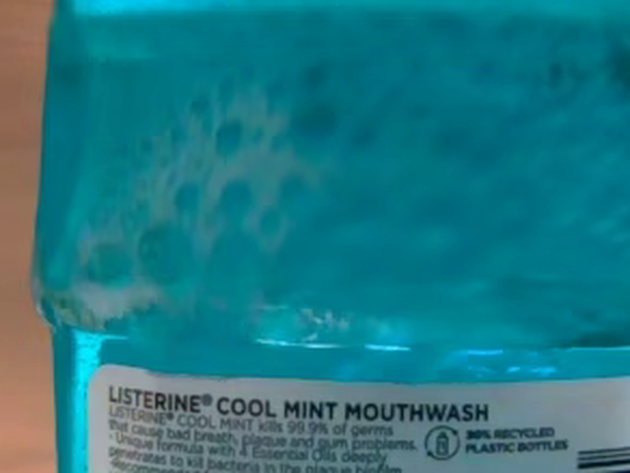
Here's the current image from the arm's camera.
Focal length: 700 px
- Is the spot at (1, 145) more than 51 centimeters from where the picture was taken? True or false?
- false
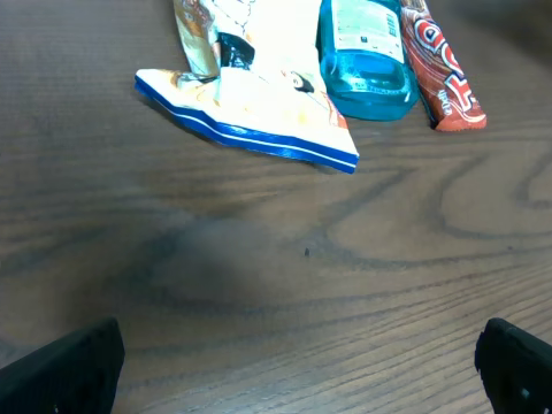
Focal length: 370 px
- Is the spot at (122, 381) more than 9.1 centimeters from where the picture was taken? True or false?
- true
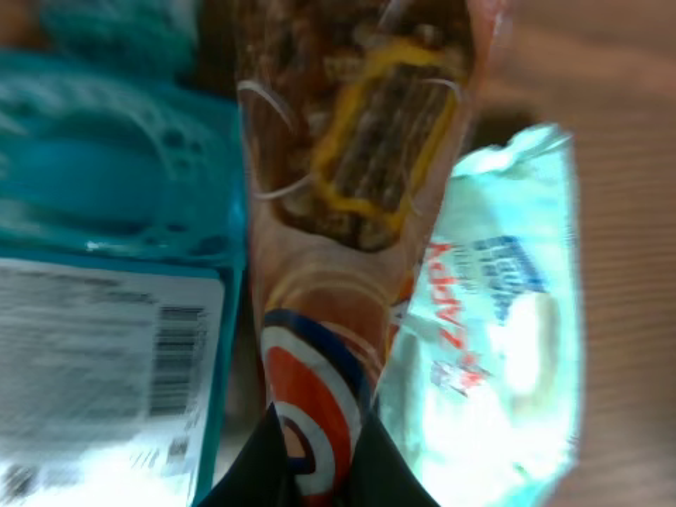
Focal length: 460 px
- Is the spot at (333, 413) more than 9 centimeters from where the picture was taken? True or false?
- false
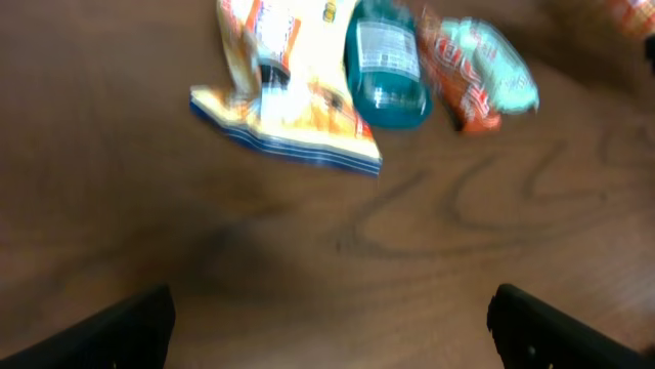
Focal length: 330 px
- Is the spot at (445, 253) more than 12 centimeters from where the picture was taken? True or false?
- true
